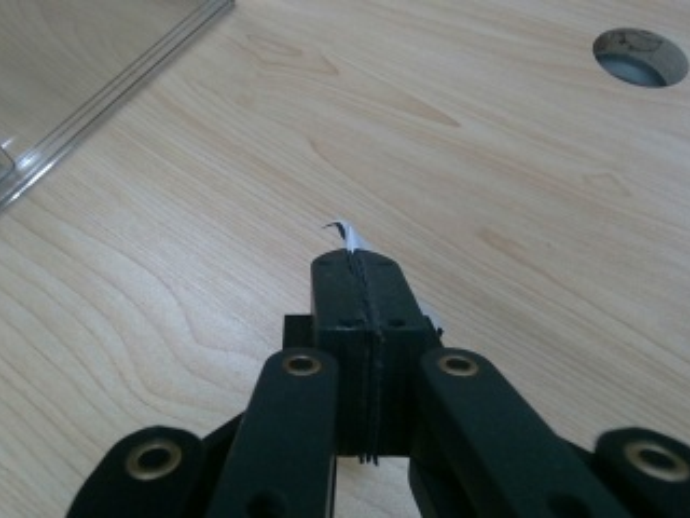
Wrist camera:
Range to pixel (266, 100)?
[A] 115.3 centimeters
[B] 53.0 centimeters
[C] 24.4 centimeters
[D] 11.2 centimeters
C

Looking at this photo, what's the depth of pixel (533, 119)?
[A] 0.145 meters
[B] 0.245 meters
B

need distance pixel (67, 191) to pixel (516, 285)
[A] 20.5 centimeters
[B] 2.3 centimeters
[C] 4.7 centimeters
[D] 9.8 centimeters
A

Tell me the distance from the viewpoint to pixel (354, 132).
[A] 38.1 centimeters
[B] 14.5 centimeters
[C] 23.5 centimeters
C

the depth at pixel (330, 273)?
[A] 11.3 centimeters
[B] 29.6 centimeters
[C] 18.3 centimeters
A

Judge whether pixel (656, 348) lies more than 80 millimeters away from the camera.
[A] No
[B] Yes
B

